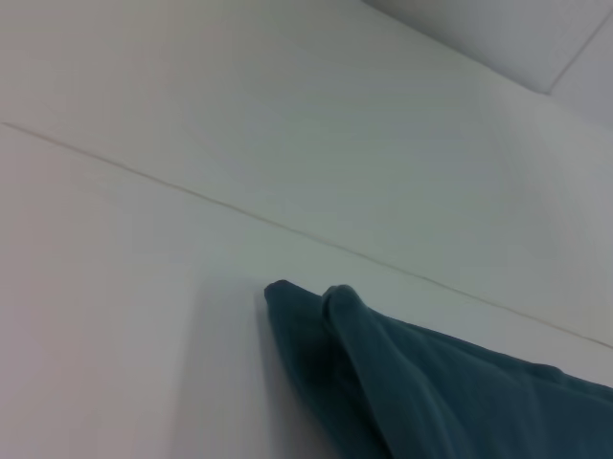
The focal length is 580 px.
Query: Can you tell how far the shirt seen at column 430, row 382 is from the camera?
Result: 29.3 centimeters.
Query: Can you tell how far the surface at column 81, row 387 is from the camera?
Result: 21.4 centimeters.
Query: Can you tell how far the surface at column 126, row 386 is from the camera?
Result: 22.3 centimeters.
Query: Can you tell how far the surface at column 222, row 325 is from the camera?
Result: 26.8 centimeters.
